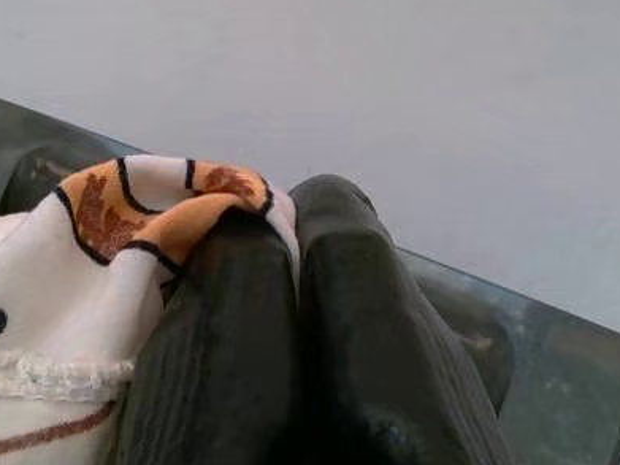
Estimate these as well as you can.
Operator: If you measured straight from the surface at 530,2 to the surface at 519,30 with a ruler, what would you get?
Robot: Approx. 22 mm.
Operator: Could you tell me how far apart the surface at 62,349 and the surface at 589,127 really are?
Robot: Approx. 480 mm.
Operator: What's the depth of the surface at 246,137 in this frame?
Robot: Approx. 539 mm.
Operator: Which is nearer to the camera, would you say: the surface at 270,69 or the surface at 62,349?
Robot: The surface at 62,349.
